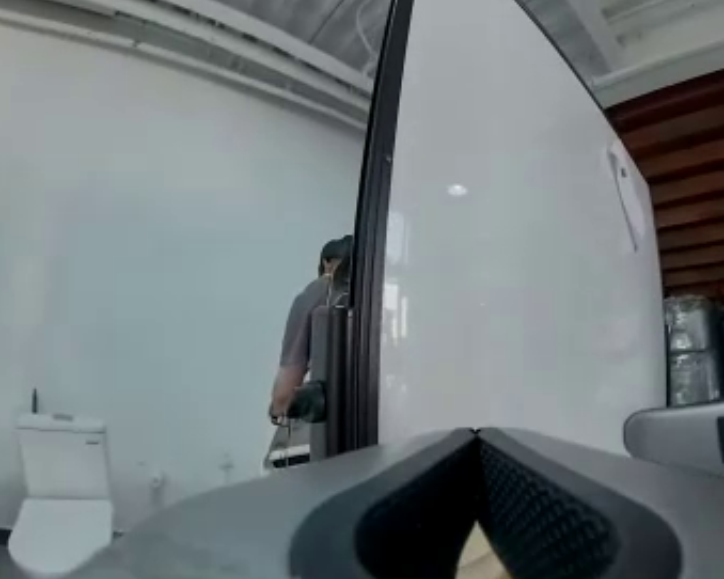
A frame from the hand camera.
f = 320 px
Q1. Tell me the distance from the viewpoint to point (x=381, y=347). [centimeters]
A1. 21.3 centimeters

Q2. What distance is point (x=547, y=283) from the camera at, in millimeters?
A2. 344 millimeters

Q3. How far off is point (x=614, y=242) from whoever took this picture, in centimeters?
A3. 52.4 centimeters

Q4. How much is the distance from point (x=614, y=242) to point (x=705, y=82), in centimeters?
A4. 202.2 centimeters

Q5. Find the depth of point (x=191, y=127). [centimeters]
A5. 183.6 centimeters

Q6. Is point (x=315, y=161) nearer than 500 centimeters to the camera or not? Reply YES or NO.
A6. YES

